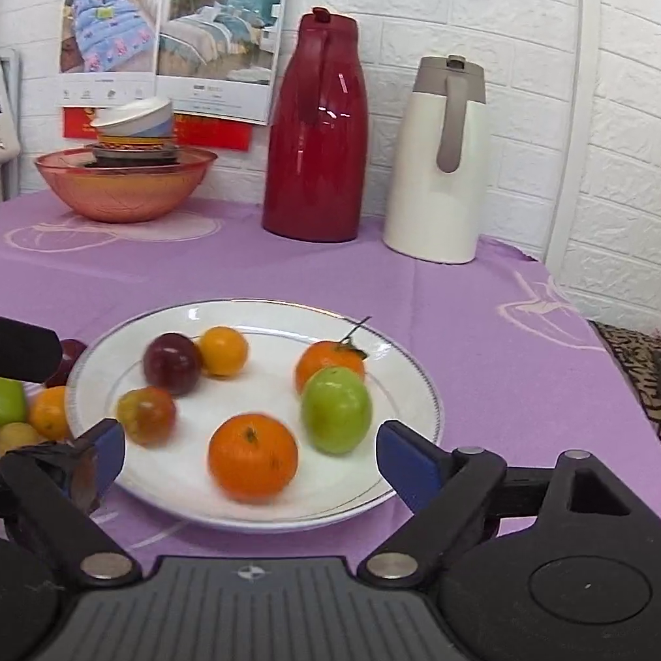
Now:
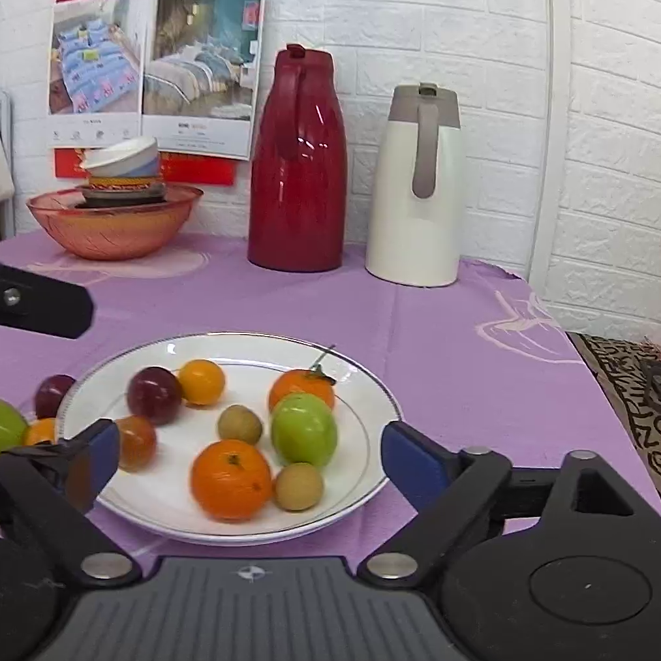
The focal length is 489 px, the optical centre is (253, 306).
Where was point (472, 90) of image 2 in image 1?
[497, 67]
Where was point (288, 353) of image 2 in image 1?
[314, 324]
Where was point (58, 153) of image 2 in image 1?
[67, 112]
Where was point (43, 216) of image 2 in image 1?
[51, 175]
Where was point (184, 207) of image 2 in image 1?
[198, 170]
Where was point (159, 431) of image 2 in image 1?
[178, 403]
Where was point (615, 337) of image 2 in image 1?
[627, 327]
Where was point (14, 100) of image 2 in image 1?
[24, 57]
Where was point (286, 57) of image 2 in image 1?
[311, 21]
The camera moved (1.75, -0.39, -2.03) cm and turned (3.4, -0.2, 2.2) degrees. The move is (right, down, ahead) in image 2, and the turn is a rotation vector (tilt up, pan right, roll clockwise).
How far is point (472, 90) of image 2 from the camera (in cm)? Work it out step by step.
Match in image 1: (497, 67)
Lens distortion: too large to triangulate
Estimated depth ≈ 59.6 cm
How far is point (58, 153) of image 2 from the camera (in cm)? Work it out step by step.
Match in image 1: (67, 112)
Lens distortion: too large to triangulate
Estimated depth ≈ 81.2 cm
